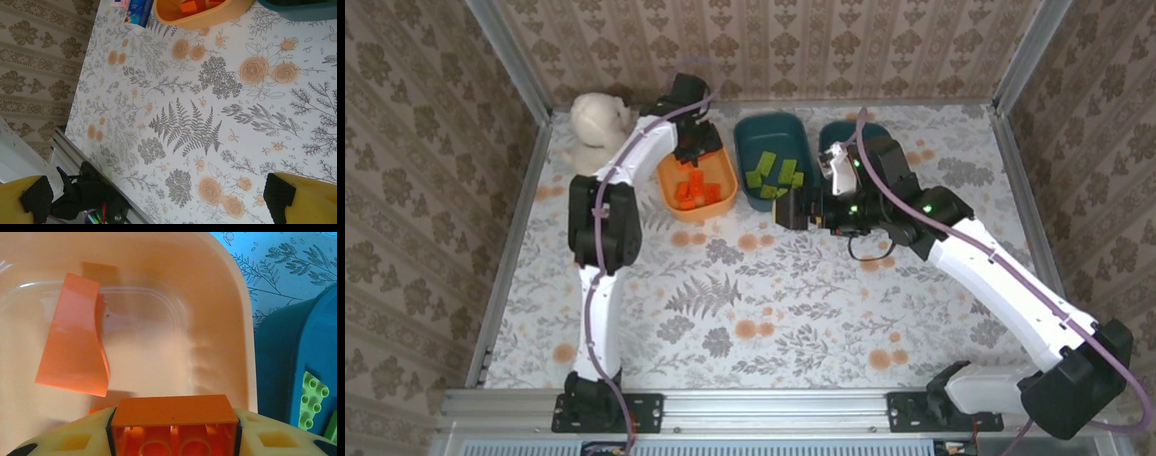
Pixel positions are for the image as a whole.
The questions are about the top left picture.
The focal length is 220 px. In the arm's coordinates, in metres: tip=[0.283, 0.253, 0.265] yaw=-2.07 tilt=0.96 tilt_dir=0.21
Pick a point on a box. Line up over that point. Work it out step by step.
Box: at (141, 8)
Where the gripper would land: (296, 162)
Offset right in the picture ≈ -0.237 m
Offset up in the picture ≈ 0.315 m
Picture right, in the arm's axes = (cos(yaw), sin(yaw)) = (cos(-2.07), sin(-2.07)) = (-0.479, -0.878)
Picture up, in the arm's axes = (-sin(yaw), cos(yaw)) = (0.878, -0.479)
Move = offset right * picture right + offset up * picture up = -0.237 * (-0.479, -0.878) + 0.315 * (0.878, -0.479) = (0.390, 0.057) m
New position = tip + move = (0.283, 0.253) + (0.390, 0.057) = (0.673, 0.310) m
Length of the move = sqrt(0.390^2 + 0.057^2) = 0.394 m
Lined up before the move (within 0.02 m)? 0.394 >= 0.02, so no
